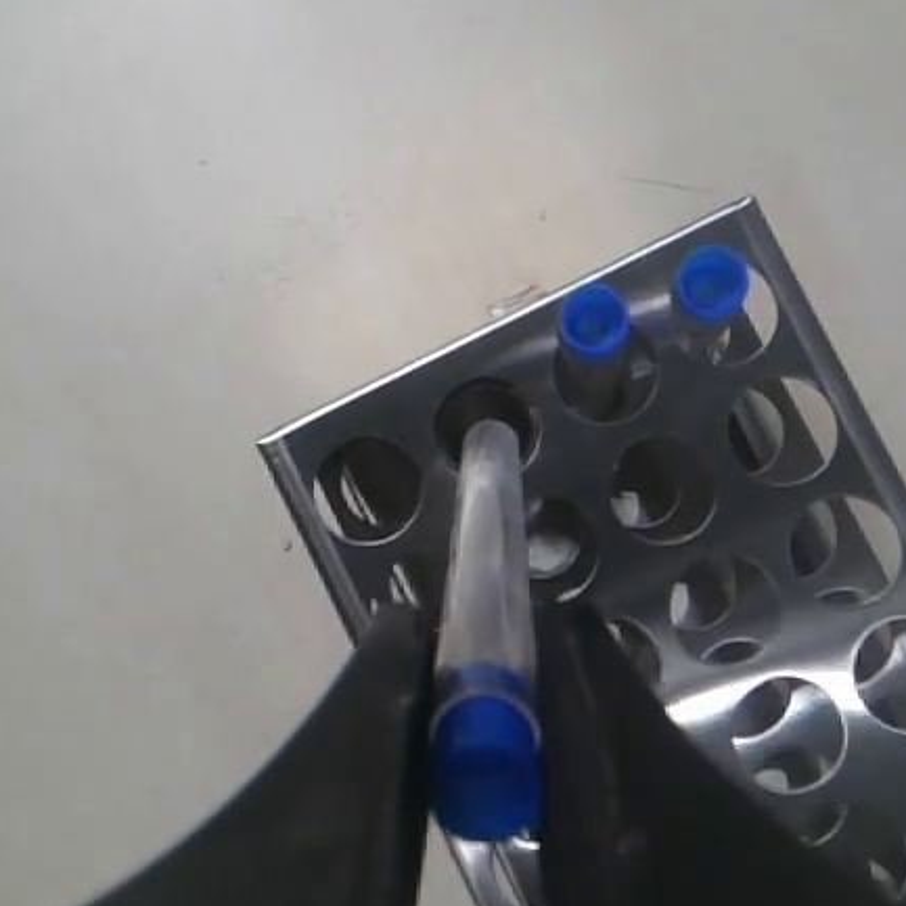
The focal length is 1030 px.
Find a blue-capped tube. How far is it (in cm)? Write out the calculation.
Position in the image: (595, 312)
Opposite edges: (559, 350), (626, 350)
Apparent size = 626 - 559 = 67 px
Real size ≈ 1.1 cm
Distance = focal length · real size / apparent size = 1030 · 1.1 / 67 = 16.9 cm
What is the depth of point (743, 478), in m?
0.200
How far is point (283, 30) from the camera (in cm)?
29.5
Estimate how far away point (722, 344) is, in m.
0.201
